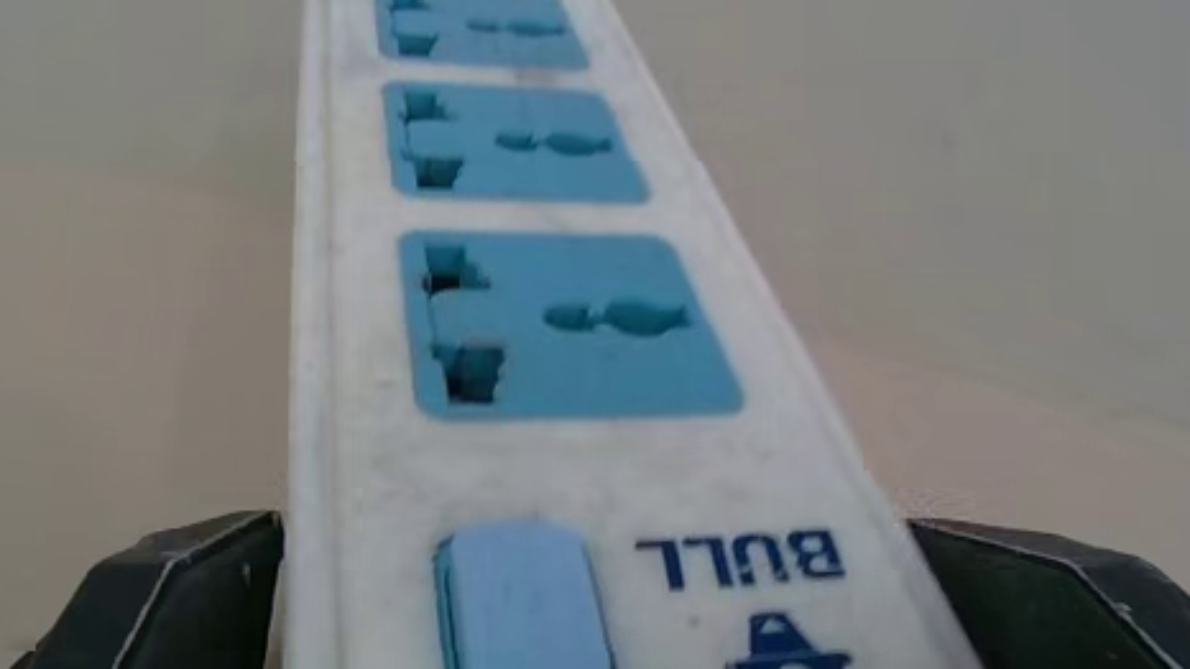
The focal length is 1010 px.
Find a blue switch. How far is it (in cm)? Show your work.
Position in the image: (522, 626)
Edge pixels: (442, 642), (604, 624)
Size in pixels = sqrt((604 - 442)^2 + (642 - 624)^2) = 163 px
True size: about 1.2 cm
Distance from the camera = focal length * true size / size in pixels = 1010 * 1.2 / 163 = 7.4 cm
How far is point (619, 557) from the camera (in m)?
0.082
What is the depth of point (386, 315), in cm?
10.3
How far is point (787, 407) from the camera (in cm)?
10.0
